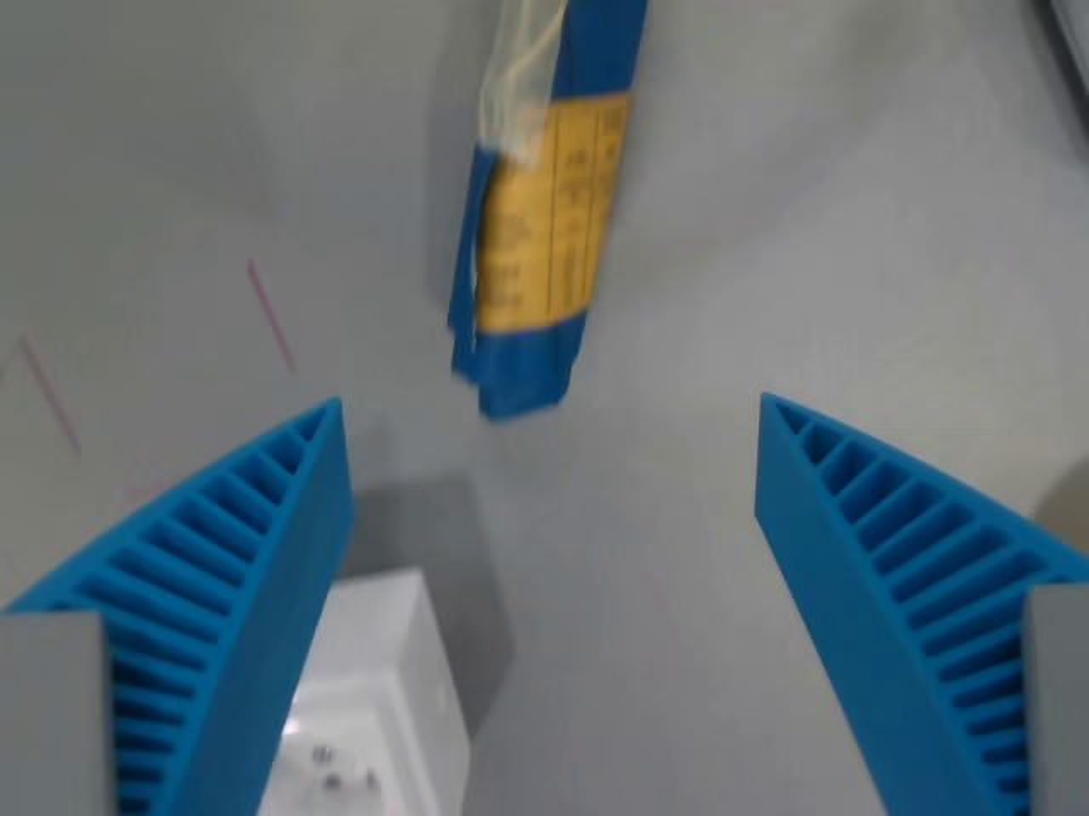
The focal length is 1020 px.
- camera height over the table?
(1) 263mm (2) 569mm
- (1)
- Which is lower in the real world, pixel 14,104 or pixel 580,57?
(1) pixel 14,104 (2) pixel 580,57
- (1)
